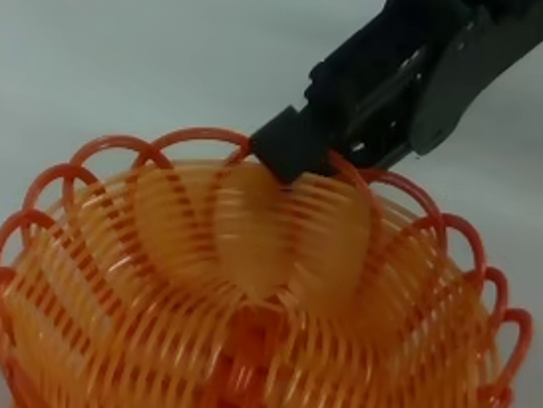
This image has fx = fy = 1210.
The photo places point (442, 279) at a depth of 36 centimeters.
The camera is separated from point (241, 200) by 38 centimeters.
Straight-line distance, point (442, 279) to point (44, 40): 28 centimeters.
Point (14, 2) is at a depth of 62 centimeters.
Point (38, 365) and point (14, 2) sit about 37 centimeters from each other.
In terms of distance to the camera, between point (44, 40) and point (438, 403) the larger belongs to point (44, 40).
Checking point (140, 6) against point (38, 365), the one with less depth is point (38, 365).
